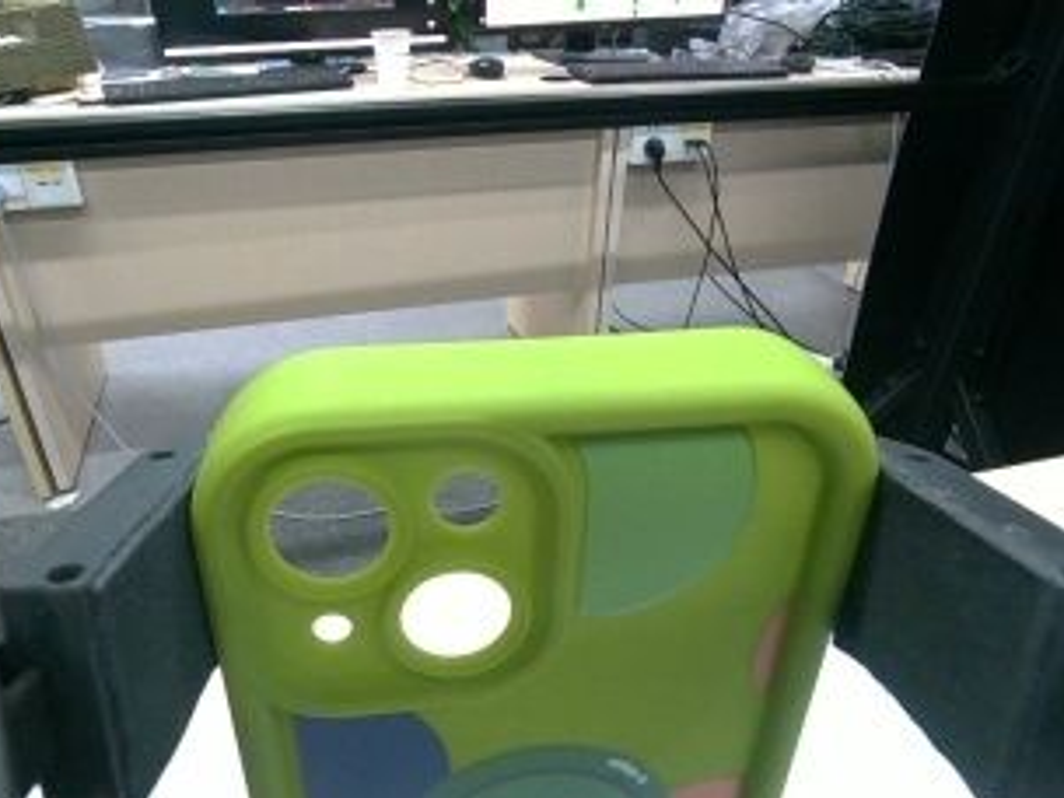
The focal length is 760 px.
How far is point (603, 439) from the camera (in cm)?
8.1
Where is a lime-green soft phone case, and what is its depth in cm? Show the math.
Location: (533, 680)
Edge pixels: (204, 584), (841, 584)
Apparent size = 841 - 204 = 637 px
True size ~ 7.4 cm
Distance from the camera = focal length * true size / apparent size = 760 * 7.4 / 637 = 8.8 cm
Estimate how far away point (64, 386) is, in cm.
163.8
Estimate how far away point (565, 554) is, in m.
0.09
